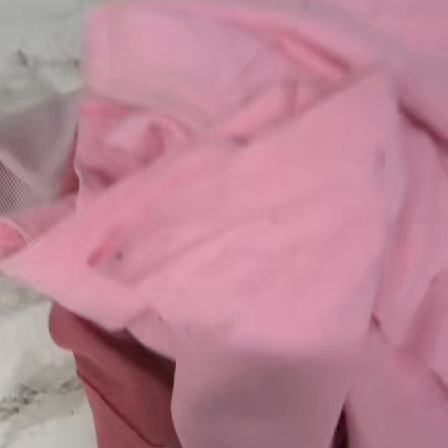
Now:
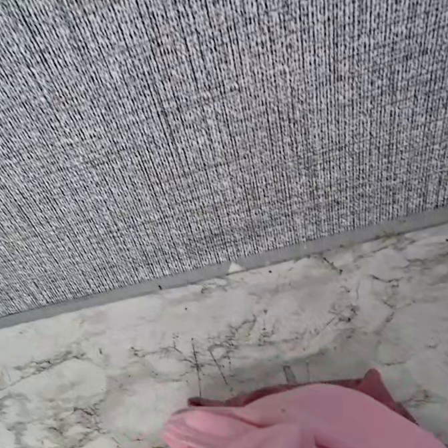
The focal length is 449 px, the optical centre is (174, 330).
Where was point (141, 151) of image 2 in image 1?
out of view
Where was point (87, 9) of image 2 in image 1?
out of view
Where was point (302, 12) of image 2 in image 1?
out of view
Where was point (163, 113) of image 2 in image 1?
out of view
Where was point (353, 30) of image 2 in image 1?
out of view
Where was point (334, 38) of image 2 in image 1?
out of view
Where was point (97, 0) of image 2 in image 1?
out of view
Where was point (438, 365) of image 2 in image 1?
out of view
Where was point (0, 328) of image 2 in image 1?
out of view
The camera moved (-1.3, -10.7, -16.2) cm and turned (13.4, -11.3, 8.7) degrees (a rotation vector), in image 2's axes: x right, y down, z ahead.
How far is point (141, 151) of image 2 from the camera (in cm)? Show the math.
In image 1: out of view, so can't triangulate
Depth ≈ 46.0 cm
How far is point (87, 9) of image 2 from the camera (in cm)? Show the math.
In image 1: out of view, so can't triangulate
Depth ≈ 36.0 cm
